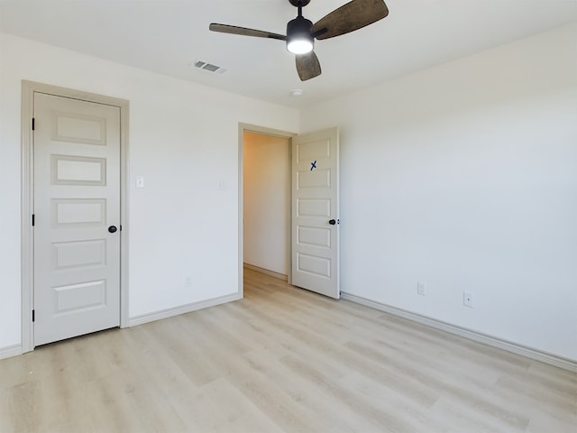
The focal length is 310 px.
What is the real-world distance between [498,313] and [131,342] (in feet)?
10.4

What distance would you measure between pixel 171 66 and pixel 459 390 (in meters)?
3.56

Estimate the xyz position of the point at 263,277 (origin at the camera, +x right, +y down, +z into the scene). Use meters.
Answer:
(-0.40, 0.98, 4.97)

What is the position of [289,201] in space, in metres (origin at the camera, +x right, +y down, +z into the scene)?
(0.02, -0.22, 4.62)

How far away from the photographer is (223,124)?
366 cm

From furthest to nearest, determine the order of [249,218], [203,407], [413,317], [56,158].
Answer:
[249,218] > [413,317] > [56,158] > [203,407]

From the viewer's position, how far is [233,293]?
3818 mm

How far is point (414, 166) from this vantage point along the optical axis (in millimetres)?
3174

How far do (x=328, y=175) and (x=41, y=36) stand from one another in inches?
117

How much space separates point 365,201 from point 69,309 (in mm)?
3145

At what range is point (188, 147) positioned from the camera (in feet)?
11.1

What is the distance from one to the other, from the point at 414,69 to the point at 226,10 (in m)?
1.91

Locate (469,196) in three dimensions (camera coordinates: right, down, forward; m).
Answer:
(1.62, -0.18, 2.77)

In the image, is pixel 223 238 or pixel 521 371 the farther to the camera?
pixel 223 238

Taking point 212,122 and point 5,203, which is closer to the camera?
point 5,203

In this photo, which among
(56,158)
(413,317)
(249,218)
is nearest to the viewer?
(56,158)

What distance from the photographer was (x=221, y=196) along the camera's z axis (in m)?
3.70

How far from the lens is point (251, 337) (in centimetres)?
279

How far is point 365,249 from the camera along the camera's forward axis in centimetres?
366

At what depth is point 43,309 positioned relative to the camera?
260 cm

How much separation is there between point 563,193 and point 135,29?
3433 mm

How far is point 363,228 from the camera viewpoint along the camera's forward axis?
3.67 metres

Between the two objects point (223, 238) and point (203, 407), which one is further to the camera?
point (223, 238)
